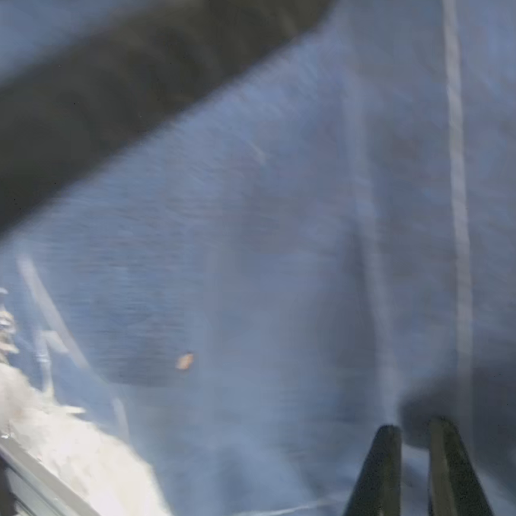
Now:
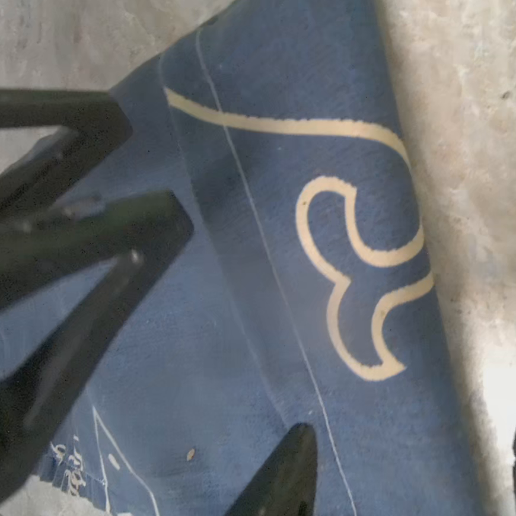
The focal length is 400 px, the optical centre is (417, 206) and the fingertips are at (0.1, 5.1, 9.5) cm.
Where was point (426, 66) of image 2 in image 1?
out of view
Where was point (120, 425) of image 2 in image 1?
[71, 294]
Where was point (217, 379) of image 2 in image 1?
[250, 250]
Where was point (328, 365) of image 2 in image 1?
[507, 258]
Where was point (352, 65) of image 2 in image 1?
out of view
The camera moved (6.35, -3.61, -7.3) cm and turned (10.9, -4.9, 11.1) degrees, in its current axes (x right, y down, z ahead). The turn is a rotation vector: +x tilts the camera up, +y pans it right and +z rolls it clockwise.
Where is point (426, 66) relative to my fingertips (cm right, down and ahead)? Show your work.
In image 1: out of view, so can't triangulate
Estimated depth ≈ 12.6 cm
Right of the camera ≈ 0.3 cm
Down from the camera ≈ -4.1 cm
Offset = (right, down, depth) − fingertips = (0.3, -4.1, 12.6) − (0.1, 5.1, 9.5) = (0.2, -9.2, 3.1) cm
Is that point where the fingertips would close? no
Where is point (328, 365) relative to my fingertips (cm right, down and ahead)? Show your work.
In image 1: (507, 258)
Lens distortion: small
Without the rotation = (507, 258) rotated by (-10.9, 4.9, -11.1) degrees = (565, 317)
Shift in x = 565 − 328 = 237 px
Pixels from centre = 565 − 417 = 148 px
Depth = (focal length × move right − pixels from centre × move ahead) ÷ shift = (400 × 6.35 − 148 × (-7.3)) ÷ 237 = (2540 − (-1080.4)) ÷ 237 = 3620.4 ÷ 237 = 15.3 cm
Right of the camera ≈ -3.4 cm
Down from the camera ≈ 5.7 cm
Offset = (right, down, depth) − fingertips = (-3.4, 5.7, 15.3) − (0.1, 5.1, 9.5) = (-3.5, 0.6, 5.8) cm
Is that point where the fingertips would close? no
